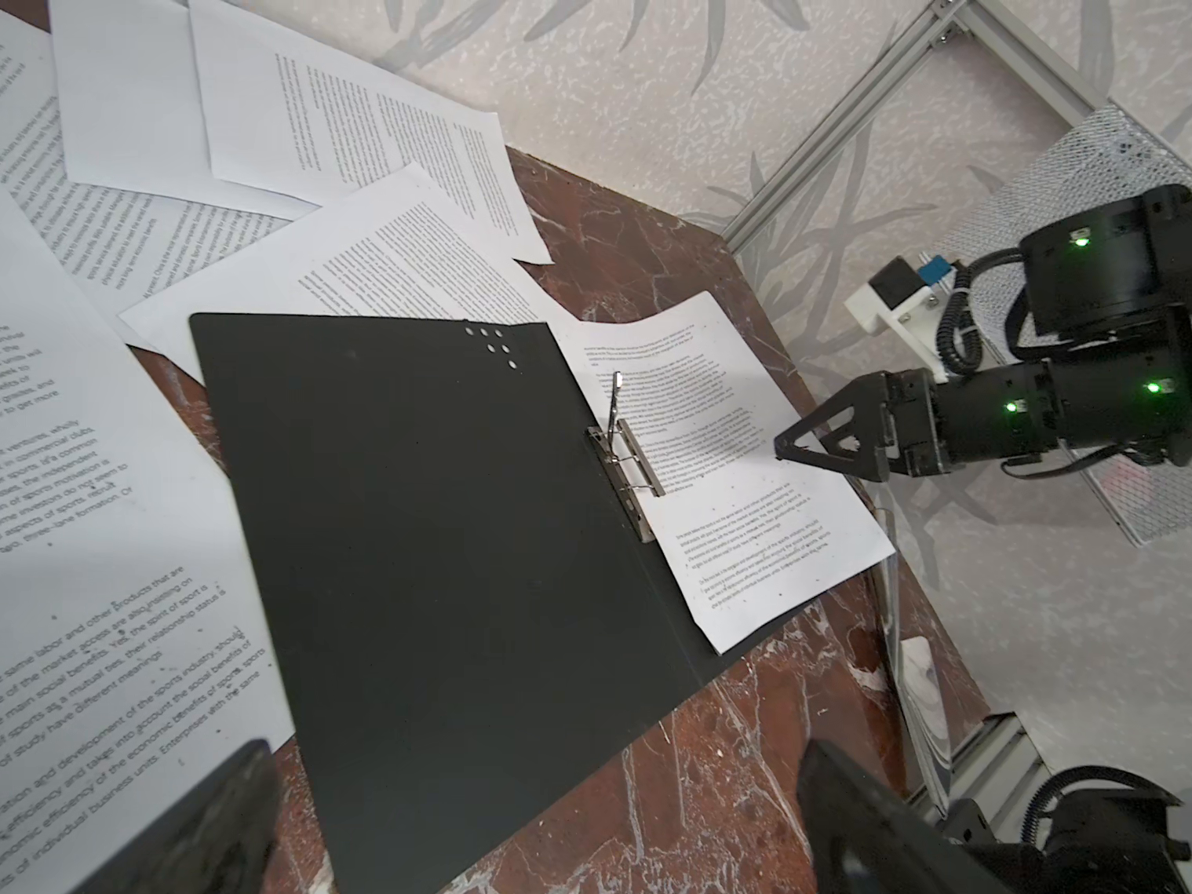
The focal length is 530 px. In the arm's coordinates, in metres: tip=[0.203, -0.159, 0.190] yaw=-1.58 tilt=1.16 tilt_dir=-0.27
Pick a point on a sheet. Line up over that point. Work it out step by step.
Sheet: pixel (30, 652)
Going straight down, the gripper lands at: (303, 834)
Error right in the image ≈ -0.113 m
Error up in the image ≈ 0.052 m
Image right, in the arm's axes = (cos(yaw), sin(yaw)) = (cos(-1.58), sin(-1.58)) = (-0.009, -1.000)
Image up, in the arm's axes = (-sin(yaw), cos(yaw)) = (1.000, -0.009)
Move = error right × image right + error up × image up = -0.113 × (-0.009, -1.000) + 0.052 × (1.000, -0.009) = (0.053, 0.113) m
New position = tip + move = (0.203, -0.159) + (0.053, 0.113) = (0.256, -0.046) m
Length of the move = √(0.053² + 0.113²) = 0.125 m
Lined up before moving (within 0.02 m)? 0.125 ≥ 0.02, so no
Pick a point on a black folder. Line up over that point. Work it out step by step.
Black folder: pixel (490, 639)
Going straight down, the gripper lands at: (303, 834)
Error right in the image ≈ 0.082 m
Error up in the image ≈ 0.091 m
Image right, in the arm's axes = (cos(yaw), sin(yaw)) = (cos(-1.58), sin(-1.58)) = (-0.009, -1.000)
Image up, in the arm's axes = (-sin(yaw), cos(yaw)) = (1.000, -0.009)
Move = error right × image right + error up × image up = 0.082 × (-0.009, -1.000) + 0.091 × (1.000, -0.009) = (0.090, -0.083) m
New position = tip + move = (0.203, -0.159) + (0.090, -0.083) = (0.293, -0.242) m
Length of the move = √(0.090² + (-0.083)²) = 0.122 m
Lined up before moving (within 0.02 m)? 0.122 ≥ 0.02, so no
